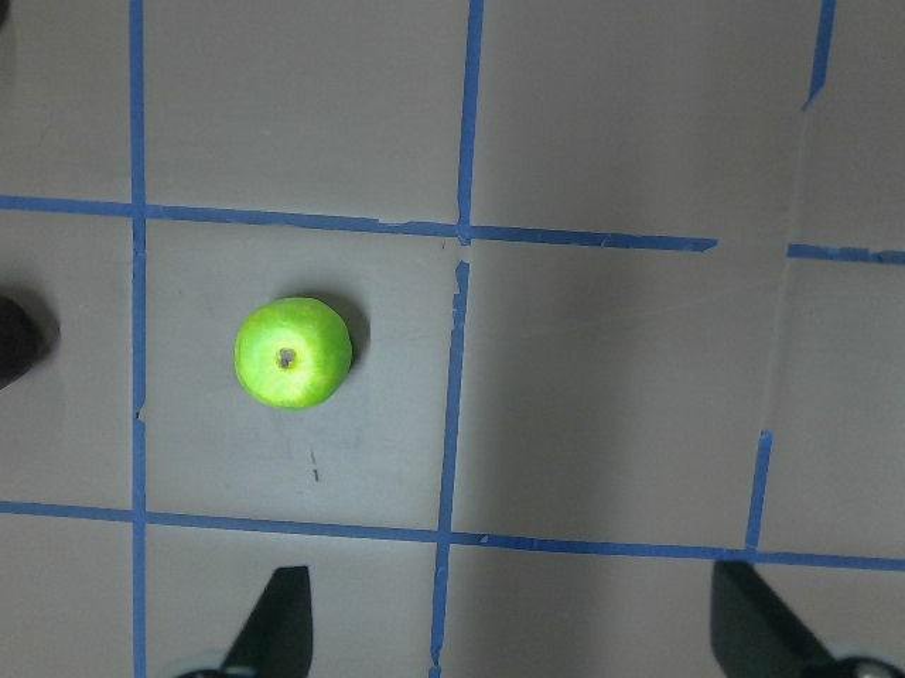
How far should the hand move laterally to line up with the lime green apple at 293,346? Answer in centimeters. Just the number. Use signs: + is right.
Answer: -12.0
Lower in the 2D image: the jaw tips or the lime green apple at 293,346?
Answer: the jaw tips
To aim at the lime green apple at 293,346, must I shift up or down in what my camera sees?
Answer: up
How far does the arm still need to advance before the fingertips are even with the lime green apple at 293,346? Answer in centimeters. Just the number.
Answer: 26.7
